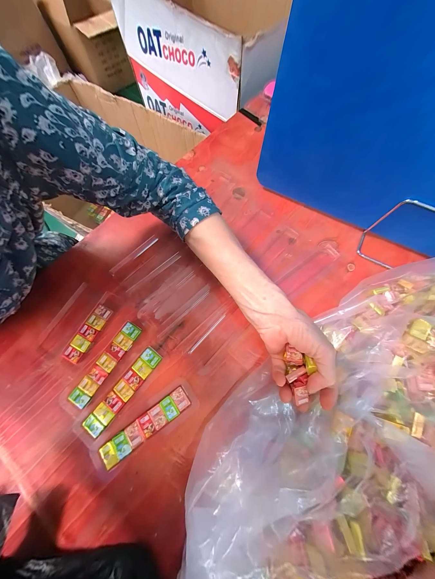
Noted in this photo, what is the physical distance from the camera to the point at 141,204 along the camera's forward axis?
23.0cm

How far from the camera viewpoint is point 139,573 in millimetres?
190

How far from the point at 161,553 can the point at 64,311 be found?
12.61 inches

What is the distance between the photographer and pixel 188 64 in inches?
19.97

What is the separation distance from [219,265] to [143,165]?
0.141 metres

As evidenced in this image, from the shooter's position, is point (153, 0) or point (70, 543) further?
point (153, 0)

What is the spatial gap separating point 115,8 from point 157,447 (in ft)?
3.462

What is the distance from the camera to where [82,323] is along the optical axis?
0.274m

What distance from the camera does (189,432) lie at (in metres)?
0.238

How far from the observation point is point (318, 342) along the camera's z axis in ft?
0.615

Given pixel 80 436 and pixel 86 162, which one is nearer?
pixel 86 162

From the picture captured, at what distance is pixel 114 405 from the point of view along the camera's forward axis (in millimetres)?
240

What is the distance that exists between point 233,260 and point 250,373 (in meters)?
0.155

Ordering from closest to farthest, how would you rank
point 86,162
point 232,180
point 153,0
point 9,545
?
point 86,162 → point 9,545 → point 232,180 → point 153,0

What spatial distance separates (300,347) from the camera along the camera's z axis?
194mm

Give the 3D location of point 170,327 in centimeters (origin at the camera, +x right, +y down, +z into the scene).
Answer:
(-7.1, 5.7, 27.8)

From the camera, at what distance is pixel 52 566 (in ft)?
0.608

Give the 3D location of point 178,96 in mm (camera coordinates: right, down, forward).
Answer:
(-129, -642, 616)

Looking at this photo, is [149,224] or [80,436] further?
[149,224]

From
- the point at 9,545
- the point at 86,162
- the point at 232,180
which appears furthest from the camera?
the point at 232,180

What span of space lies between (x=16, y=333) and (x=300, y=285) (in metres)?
0.441

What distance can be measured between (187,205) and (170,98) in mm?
726

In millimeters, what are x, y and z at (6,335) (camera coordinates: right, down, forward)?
(-317, 69, 279)
